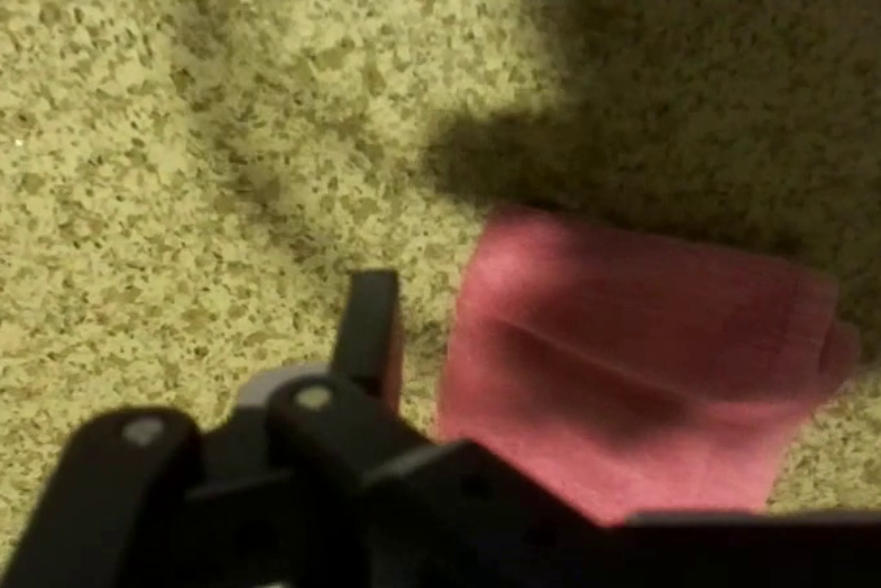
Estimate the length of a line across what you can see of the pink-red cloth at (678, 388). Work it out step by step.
Real size ≈ 12.4 cm
Opposite edges: (449, 343), (808, 414)
Size in pixels = √((808 - 449)² + (414 - 343)²) = 366 px
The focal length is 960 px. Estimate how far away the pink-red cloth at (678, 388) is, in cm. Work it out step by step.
Distance from the camera = focal length × real size / size in pixels = 960 × 12.4 / 366 = 32.5 cm
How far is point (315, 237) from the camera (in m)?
0.330
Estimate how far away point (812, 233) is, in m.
0.336
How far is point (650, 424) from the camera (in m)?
0.329
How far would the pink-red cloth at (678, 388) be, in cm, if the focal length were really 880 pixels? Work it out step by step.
Distance from the camera = focal length × real size / size in pixels = 880 × 12.4 / 366 = 29.8 cm
